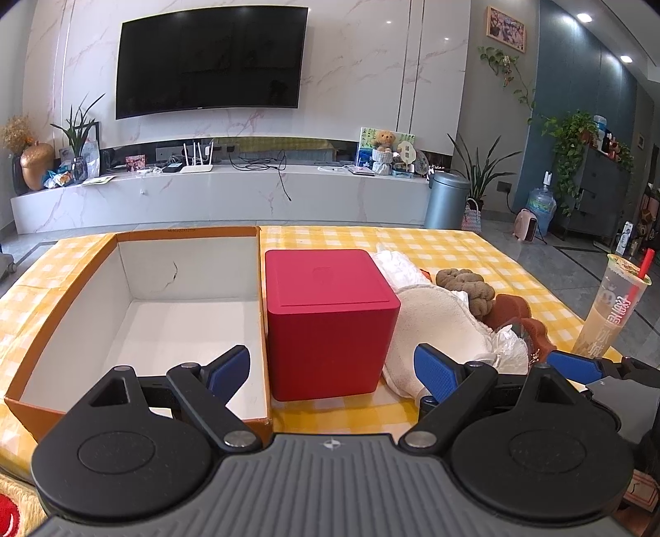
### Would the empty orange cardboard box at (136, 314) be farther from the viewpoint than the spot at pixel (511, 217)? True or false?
false

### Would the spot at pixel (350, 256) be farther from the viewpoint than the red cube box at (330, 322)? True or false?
true

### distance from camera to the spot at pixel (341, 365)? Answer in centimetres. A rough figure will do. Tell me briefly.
Looking through the camera, the spot at pixel (341, 365) is about 28 cm away.

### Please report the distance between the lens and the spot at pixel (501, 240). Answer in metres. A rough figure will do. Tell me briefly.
Relative to the camera, the spot at pixel (501, 240) sits at a depth of 1.94 m.

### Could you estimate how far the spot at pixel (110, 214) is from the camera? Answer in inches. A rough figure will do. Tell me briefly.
The spot at pixel (110, 214) appears at a camera distance of 59 in.

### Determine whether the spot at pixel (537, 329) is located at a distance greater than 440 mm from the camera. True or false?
false

